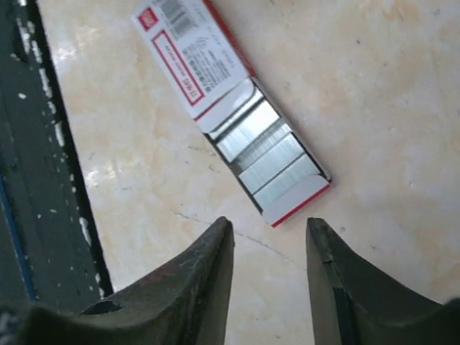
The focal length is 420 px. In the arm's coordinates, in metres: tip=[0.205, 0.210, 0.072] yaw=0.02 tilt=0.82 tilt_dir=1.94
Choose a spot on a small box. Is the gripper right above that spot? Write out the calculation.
Small box: pixel (283, 179)
Going straight down, the gripper lands at: (314, 198)
Offset right in the image ≈ -0.016 m
Offset up in the image ≈ 0.008 m
Image right, in the arm's axes = (cos(yaw), sin(yaw)) = (cos(0.02), sin(0.02)) = (1.000, 0.020)
Image up, in the arm's axes = (-sin(yaw), cos(yaw)) = (-0.020, 1.000)
Move = offset right × image right + offset up × image up = -0.016 × (1.000, 0.020) + 0.008 × (-0.020, 1.000) = (-0.016, 0.008) m
New position = tip + move = (0.205, 0.210) + (-0.016, 0.008) = (0.189, 0.218) m
Distance to move = √((-0.016)² + 0.008²) = 0.018 m
Lined up (within 0.02 m)? 0.018 < 0.02, so yes
